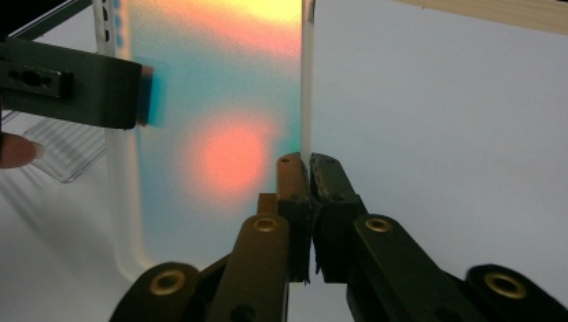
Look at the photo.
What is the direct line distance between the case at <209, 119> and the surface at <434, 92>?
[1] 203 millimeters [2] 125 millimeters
[1]

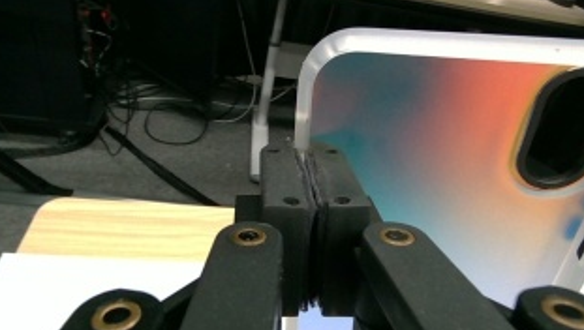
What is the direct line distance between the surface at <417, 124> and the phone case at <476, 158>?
24 millimeters

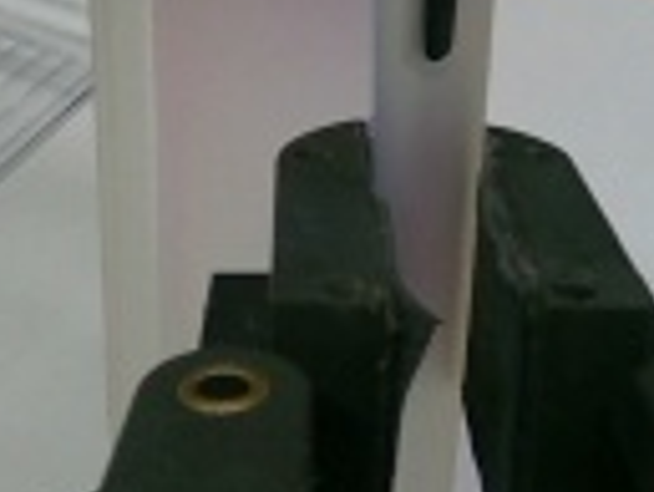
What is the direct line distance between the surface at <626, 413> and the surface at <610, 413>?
3 millimeters

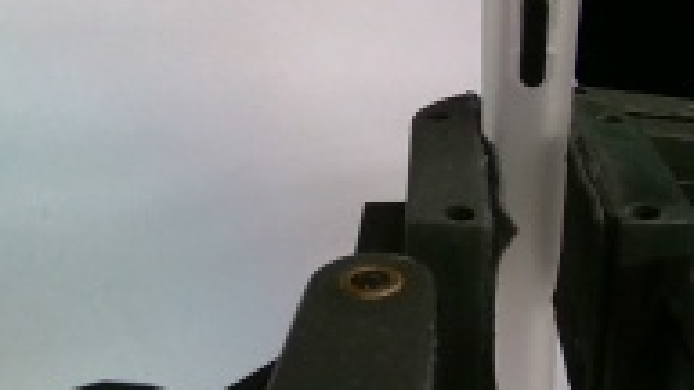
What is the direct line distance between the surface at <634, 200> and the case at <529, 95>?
20 millimeters

